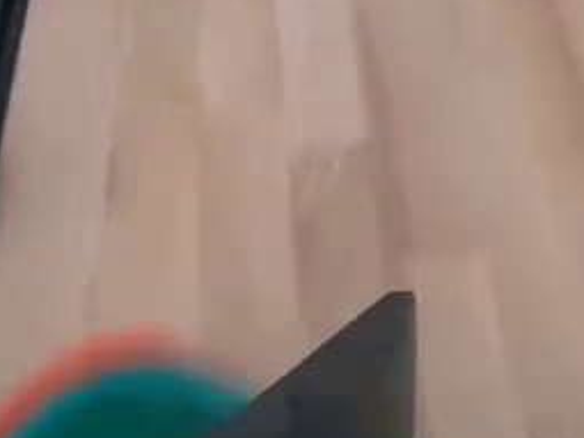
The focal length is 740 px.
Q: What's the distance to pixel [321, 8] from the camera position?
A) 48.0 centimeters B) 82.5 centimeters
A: A
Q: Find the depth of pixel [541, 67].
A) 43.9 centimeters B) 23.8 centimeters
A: A
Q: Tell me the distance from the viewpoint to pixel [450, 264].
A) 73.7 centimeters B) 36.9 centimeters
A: B
